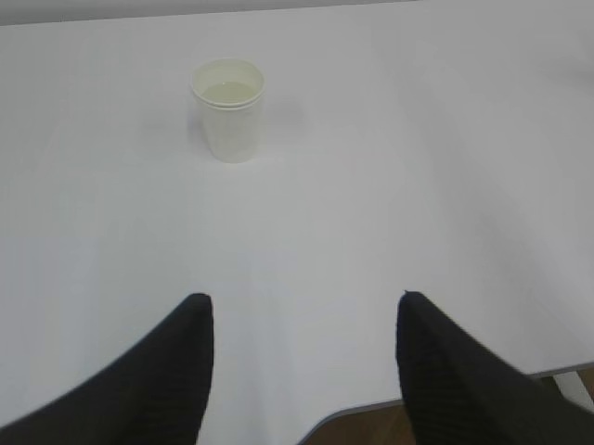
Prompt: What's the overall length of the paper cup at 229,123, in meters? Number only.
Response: 0.101

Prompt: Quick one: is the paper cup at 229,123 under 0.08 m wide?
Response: Yep

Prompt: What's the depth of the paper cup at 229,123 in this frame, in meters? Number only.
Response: 0.429

